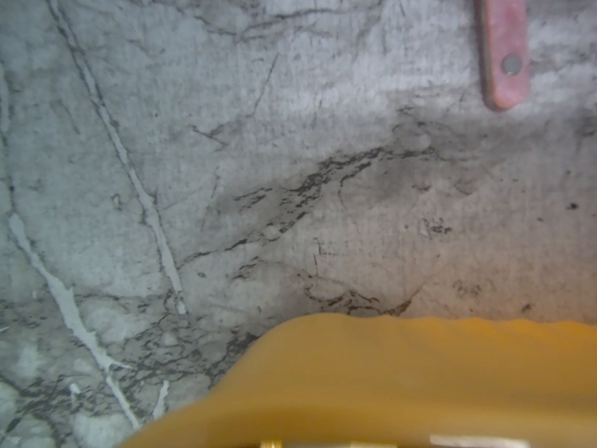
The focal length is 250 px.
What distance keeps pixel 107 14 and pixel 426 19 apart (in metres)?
0.113

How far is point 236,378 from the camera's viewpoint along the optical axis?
0.078 m

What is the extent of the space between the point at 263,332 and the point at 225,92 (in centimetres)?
8.5

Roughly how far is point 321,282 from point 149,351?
7.4 cm

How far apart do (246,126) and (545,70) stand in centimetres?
10.4

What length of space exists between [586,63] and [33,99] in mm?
197

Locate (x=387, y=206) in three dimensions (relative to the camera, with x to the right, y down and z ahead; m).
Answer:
(0.033, -0.006, 0.090)

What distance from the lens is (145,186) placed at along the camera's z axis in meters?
0.103

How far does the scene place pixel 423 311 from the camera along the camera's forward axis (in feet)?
0.296

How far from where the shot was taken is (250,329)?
10.1 centimetres

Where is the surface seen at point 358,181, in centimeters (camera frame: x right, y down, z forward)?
(2.2, -1.4, 9.0)

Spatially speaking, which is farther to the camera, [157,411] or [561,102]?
[157,411]

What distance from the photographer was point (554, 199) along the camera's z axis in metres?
0.080

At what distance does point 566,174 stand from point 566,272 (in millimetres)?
33

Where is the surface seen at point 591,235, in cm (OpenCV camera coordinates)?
(10.4, 0.4, 7.9)

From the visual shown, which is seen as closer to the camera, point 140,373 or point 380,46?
point 380,46

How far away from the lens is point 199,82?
97 millimetres

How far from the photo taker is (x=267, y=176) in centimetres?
9.5

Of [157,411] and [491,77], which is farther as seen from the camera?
[157,411]

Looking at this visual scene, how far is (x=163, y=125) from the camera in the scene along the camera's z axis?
100 mm

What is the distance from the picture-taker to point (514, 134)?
8.0 centimetres
